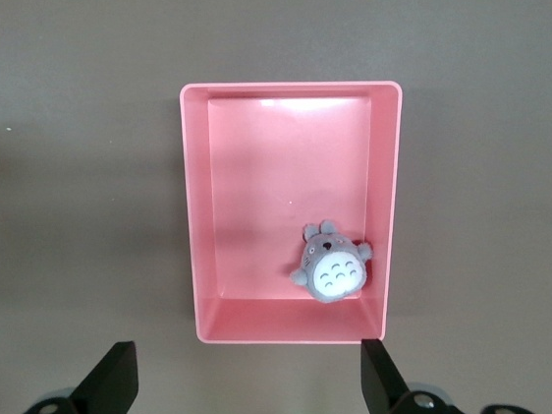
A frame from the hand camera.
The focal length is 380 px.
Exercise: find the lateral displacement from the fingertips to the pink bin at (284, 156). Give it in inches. 1.1 in to the right
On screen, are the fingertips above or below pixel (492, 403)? above
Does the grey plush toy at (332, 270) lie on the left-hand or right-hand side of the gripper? right
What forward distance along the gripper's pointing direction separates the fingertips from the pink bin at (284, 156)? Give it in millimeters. around 373 mm
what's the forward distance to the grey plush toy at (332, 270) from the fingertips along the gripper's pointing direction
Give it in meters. around 0.323 m
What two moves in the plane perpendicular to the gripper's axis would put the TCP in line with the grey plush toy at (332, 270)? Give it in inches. 3.5 in to the right and 2.3 in down
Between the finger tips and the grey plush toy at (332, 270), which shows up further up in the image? the grey plush toy at (332, 270)
